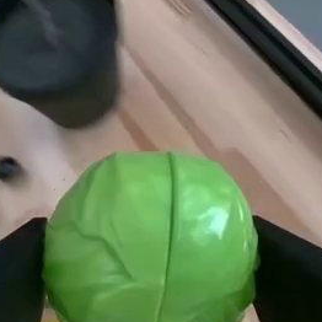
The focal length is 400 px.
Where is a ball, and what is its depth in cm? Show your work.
Location: (68, 277)
Opposite edges: (44, 256), (258, 256)
Apparent size = 258 - 44 = 214 px
Actual size ~ 5.0 cm
Depth = focal length * actual size / apparent size = 400 * 5.0 / 214 = 9.3 cm
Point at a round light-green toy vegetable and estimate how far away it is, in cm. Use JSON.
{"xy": [150, 251], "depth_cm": 8.3}
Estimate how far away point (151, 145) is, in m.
0.364
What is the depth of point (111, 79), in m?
0.338
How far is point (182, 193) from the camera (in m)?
0.087
